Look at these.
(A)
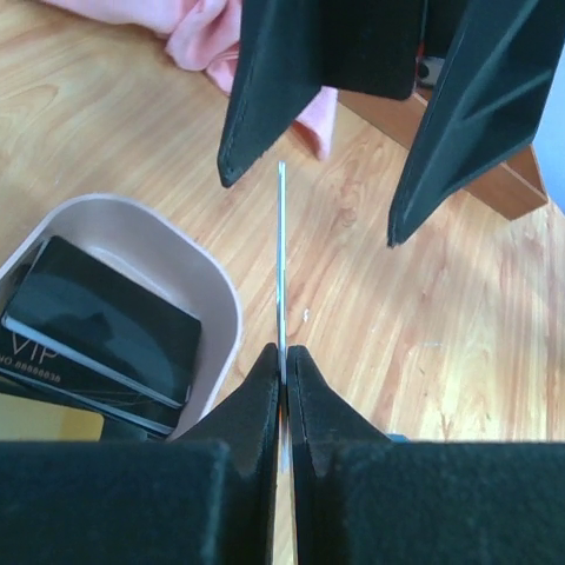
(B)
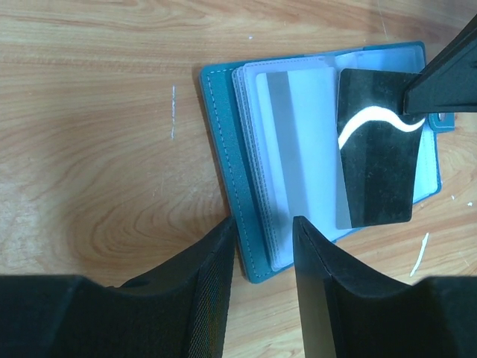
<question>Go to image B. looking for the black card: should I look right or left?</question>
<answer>right</answer>
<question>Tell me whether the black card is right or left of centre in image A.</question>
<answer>left</answer>
